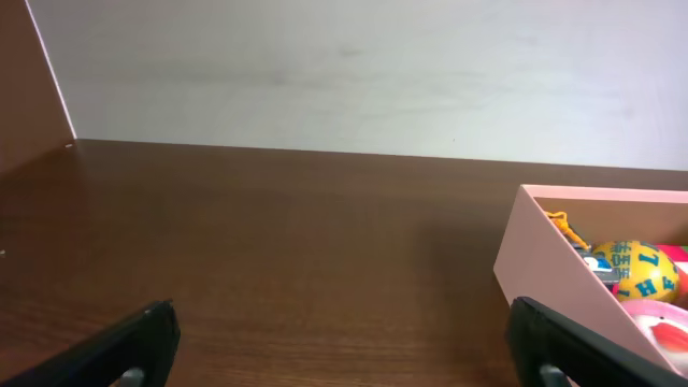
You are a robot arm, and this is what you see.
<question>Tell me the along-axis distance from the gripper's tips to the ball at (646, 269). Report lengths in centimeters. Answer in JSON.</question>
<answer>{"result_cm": 15.9}</answer>
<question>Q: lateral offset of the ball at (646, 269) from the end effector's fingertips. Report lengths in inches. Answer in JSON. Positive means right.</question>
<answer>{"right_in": 9.8}</answer>
